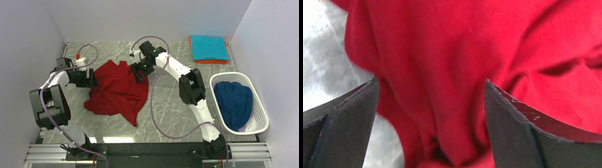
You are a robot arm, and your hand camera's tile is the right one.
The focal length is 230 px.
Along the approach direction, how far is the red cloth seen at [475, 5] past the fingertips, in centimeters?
4.9 cm.

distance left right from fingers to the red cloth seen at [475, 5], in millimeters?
Right: 30 mm.

